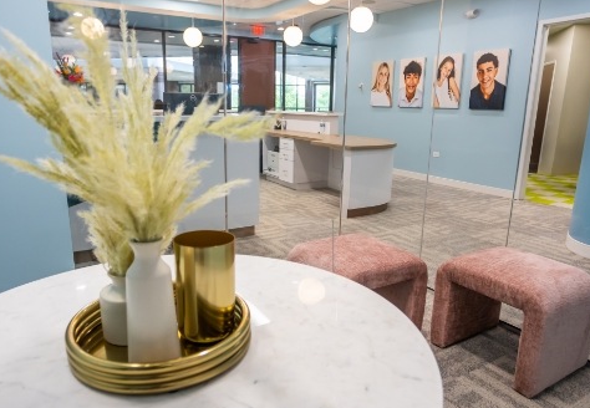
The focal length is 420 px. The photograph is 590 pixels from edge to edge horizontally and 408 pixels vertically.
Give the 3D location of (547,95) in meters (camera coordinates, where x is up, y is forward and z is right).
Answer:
(1.86, 7.24, 4.31)

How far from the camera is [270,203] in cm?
528

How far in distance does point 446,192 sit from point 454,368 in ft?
12.9

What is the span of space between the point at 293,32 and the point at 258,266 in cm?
599

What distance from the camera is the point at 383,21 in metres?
5.94

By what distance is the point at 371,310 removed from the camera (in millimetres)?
1019

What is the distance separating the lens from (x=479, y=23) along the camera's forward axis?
5505 mm

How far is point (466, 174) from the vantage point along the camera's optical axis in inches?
221

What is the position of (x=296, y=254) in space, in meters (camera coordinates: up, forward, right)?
(-0.26, 2.13, 0.01)

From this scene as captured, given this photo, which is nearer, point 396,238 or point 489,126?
point 396,238

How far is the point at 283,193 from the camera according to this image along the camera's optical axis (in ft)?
19.2

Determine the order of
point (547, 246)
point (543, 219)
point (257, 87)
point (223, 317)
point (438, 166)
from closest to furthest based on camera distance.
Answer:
point (223, 317)
point (547, 246)
point (543, 219)
point (438, 166)
point (257, 87)

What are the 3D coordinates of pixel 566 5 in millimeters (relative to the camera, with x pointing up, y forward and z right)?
(2292, 4907, 3140)

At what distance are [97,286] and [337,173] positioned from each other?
5.02 m

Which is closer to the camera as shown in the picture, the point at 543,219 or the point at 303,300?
the point at 303,300

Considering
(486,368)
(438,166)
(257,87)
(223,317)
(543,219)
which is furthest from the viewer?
(257,87)

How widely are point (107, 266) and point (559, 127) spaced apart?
7.83 m

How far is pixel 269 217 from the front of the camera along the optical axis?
15.4 feet

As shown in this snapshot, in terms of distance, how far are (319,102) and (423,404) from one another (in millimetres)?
10592

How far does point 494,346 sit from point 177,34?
844cm

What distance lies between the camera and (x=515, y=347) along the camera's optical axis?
7.34 ft

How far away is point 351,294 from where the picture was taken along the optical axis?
1.11 meters
